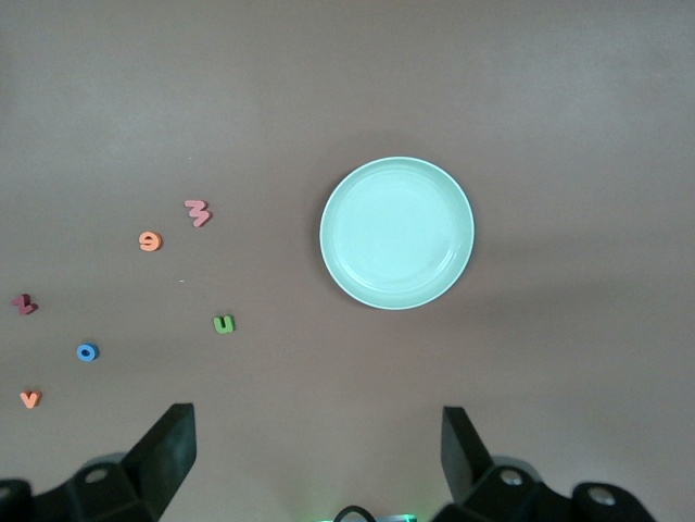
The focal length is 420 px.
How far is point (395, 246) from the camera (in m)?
0.564
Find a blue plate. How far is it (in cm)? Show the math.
Pixel: (396, 222)
Endpoints: (319, 233), (472, 233)
Size in the image = 472 - 319 = 153 px
Physical size ~ 19.8 cm
Distance from the camera = focal length * physical size / size in the image = 420 * 19.8 / 153 = 54.4 cm
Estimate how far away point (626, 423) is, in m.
0.641
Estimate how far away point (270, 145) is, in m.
0.534
